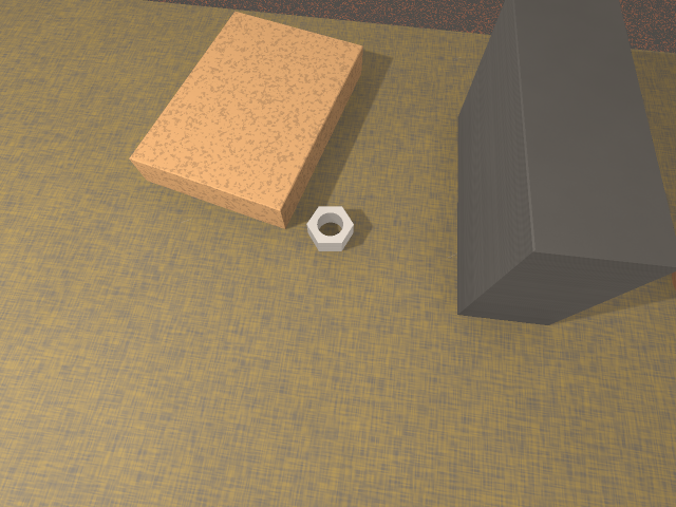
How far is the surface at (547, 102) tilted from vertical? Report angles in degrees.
90
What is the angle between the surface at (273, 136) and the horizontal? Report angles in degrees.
0
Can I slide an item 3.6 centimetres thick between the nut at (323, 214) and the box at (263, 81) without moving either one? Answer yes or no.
No
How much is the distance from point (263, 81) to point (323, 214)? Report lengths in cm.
13.6
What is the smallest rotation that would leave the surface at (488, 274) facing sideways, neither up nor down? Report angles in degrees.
0
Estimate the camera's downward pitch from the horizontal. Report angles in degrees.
67
